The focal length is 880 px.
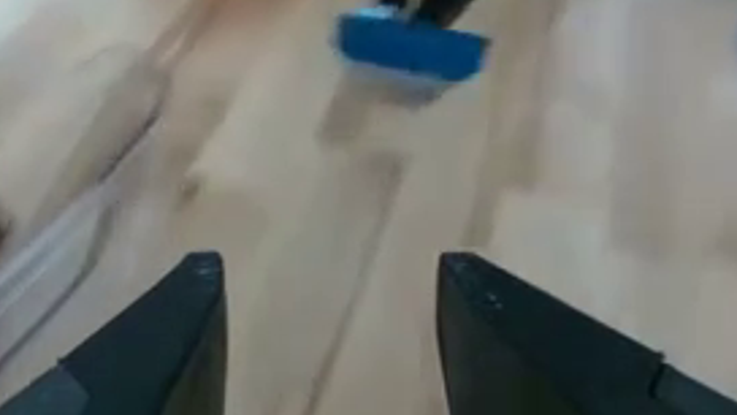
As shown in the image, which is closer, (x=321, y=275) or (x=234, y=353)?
(x=234, y=353)

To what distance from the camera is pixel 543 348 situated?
0.271 feet

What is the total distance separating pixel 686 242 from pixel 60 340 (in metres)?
0.256

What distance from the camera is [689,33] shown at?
0.500 m

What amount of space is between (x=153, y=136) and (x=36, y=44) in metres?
0.098

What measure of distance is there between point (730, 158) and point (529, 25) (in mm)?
126

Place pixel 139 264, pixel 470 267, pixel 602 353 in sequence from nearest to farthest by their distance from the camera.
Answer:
pixel 602 353, pixel 470 267, pixel 139 264

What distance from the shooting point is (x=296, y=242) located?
14.29 inches

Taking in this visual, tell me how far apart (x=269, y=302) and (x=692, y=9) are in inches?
12.65

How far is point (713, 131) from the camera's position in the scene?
1.448 feet

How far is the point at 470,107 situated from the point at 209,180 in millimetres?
136

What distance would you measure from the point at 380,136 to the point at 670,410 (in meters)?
0.346

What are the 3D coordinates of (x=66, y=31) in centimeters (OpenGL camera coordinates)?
(-16.2, 9.4, -44.8)

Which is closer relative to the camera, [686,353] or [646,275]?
[686,353]

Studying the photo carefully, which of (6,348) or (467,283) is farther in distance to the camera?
(6,348)

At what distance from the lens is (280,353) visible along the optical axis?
0.324m

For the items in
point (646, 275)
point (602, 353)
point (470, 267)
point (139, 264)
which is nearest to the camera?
point (602, 353)

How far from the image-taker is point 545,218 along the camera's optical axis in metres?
0.387

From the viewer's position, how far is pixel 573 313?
0.299 feet

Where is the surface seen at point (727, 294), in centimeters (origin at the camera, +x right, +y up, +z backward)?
(13.9, -3.3, -36.9)

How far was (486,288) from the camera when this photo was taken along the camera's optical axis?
0.318 ft

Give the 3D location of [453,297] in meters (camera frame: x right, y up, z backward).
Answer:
(0.009, -0.010, -0.101)

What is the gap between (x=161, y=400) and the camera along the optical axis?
0.224ft
